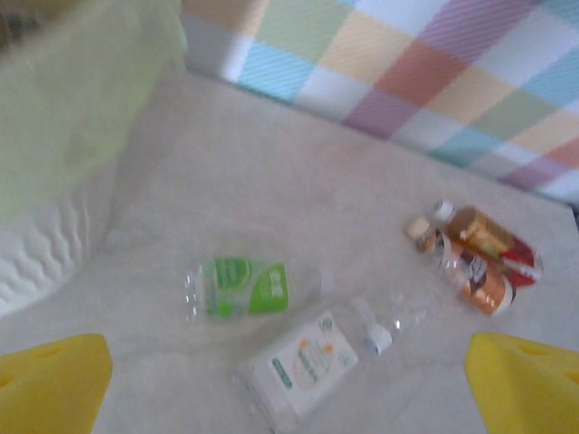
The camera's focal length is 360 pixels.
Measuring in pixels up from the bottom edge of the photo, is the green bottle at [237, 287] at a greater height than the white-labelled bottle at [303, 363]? Yes.
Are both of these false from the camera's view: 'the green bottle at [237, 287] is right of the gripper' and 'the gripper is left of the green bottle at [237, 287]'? Yes.
